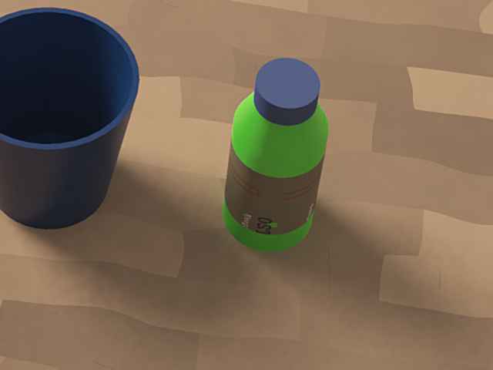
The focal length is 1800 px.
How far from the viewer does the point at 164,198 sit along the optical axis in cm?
91.6

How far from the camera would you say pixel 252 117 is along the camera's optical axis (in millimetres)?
840

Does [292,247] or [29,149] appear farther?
[292,247]

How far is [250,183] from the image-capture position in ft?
2.83

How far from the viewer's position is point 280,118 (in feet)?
2.72

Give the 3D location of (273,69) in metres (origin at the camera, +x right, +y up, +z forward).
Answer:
(0.012, 0.053, 0.834)

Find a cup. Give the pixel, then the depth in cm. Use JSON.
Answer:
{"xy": [61, 102], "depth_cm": 91.4}

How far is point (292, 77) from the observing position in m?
0.83

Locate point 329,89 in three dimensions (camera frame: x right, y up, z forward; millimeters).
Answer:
(44, 51, 967)

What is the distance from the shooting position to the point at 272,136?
0.84 meters

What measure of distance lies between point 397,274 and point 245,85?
0.456ft

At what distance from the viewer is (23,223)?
89.8 cm

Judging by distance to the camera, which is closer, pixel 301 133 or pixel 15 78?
pixel 301 133

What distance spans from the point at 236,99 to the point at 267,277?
113mm

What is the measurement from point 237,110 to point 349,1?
0.17 meters

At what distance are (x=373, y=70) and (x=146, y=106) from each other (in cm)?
12.6

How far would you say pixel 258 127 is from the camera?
33.00 inches

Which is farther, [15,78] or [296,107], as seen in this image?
[15,78]
